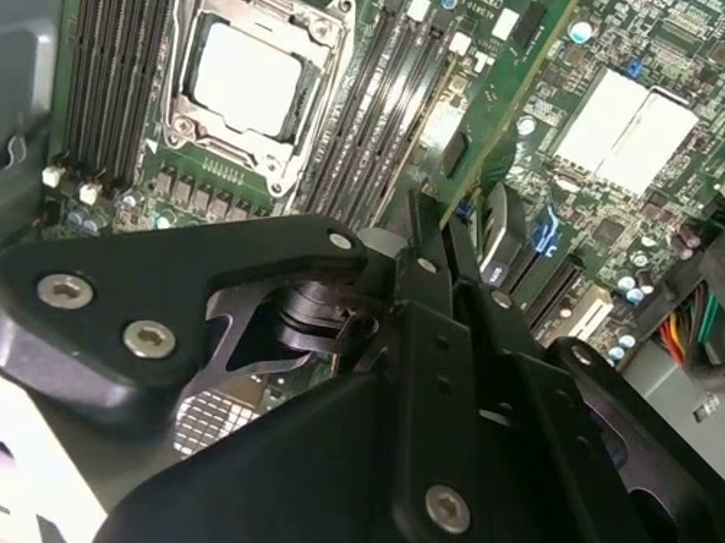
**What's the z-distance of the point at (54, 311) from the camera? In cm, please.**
6.9 centimeters

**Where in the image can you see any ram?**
(514, 90)

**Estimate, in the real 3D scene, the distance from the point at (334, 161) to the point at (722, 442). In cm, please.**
20.6 centimeters

